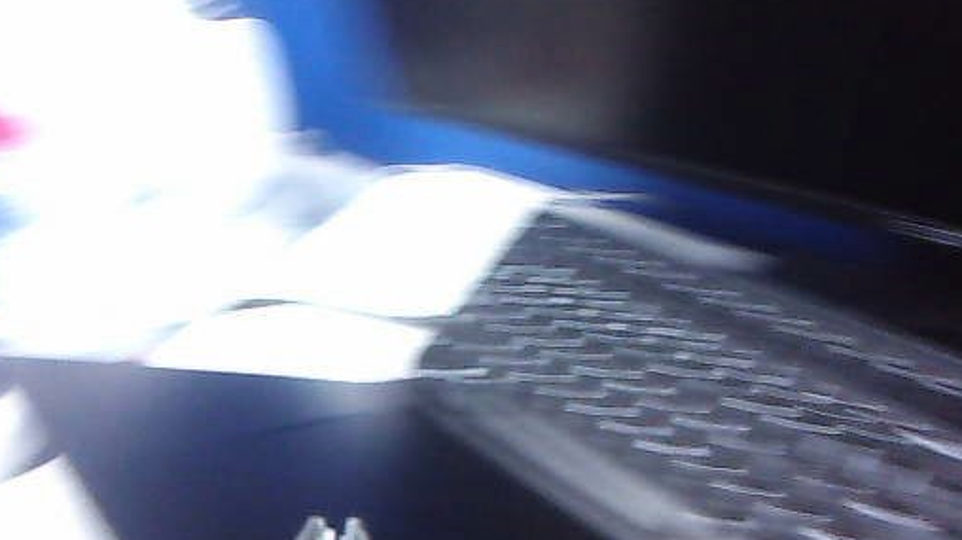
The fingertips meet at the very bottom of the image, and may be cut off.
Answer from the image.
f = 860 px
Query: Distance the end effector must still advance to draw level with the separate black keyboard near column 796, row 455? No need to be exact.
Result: Around 21 cm forward.
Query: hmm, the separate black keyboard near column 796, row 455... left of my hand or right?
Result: Pretty sure it's right.
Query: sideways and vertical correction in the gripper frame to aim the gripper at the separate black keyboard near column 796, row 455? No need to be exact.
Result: Go 17 cm right and 22 cm down.
